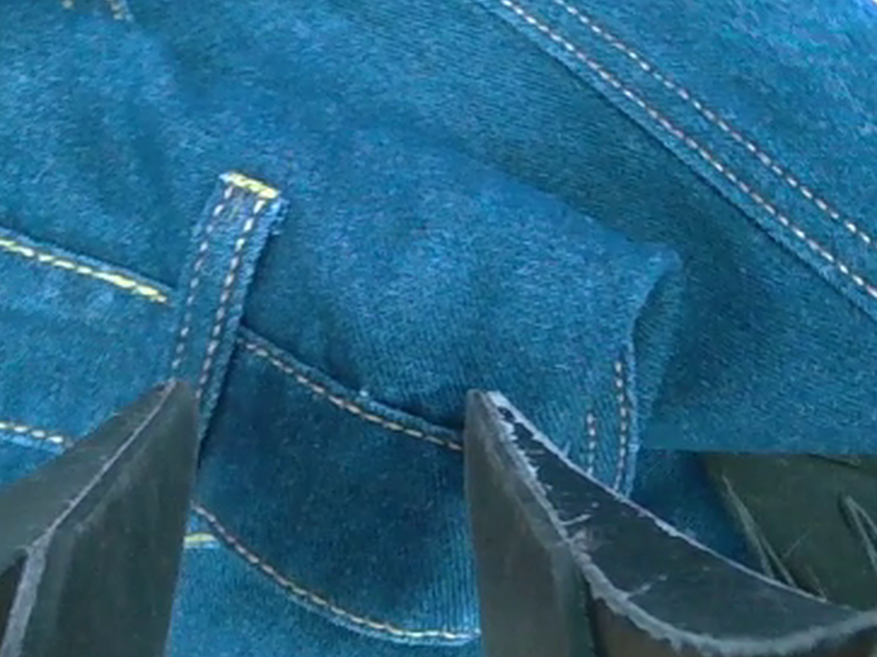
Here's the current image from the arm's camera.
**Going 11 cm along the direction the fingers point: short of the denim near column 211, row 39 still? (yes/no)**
No

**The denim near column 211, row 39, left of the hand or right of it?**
Left

